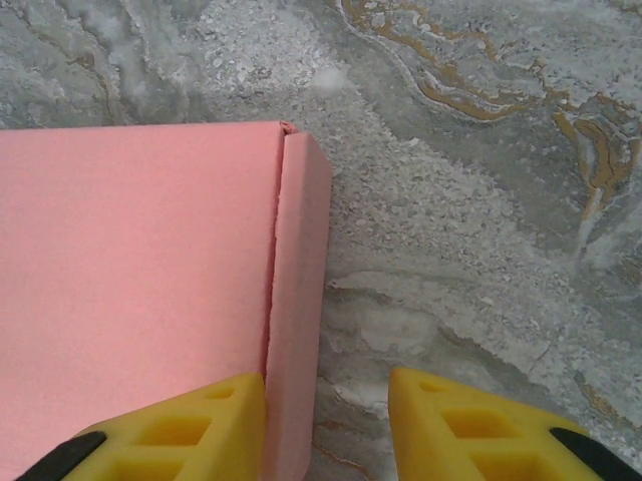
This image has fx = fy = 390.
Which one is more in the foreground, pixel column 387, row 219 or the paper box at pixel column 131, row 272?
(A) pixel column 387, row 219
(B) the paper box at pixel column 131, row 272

(B)

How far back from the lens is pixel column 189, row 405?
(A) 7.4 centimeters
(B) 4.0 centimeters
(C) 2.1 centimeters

(A)

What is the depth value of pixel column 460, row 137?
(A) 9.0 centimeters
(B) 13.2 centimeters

(B)

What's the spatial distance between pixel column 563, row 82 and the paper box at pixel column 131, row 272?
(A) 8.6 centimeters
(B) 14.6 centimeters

(B)

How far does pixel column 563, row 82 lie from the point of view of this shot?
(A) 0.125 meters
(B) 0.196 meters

(A)

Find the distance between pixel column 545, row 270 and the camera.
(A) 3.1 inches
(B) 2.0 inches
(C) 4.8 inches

(C)

